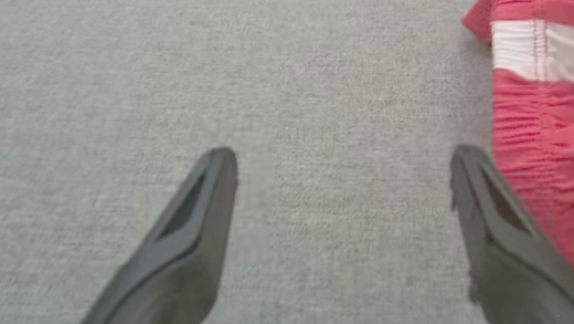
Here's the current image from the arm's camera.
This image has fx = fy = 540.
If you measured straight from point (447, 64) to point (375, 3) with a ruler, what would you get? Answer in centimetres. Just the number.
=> 6.2
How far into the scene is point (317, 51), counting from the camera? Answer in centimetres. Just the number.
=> 24.0
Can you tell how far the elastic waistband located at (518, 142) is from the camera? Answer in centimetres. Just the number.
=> 15.5
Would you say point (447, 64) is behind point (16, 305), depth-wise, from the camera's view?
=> Yep
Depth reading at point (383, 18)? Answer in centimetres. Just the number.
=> 26.0
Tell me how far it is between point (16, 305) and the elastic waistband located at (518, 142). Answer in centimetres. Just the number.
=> 15.0
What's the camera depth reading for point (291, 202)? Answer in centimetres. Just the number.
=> 18.0
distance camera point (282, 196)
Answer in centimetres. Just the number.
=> 18.2
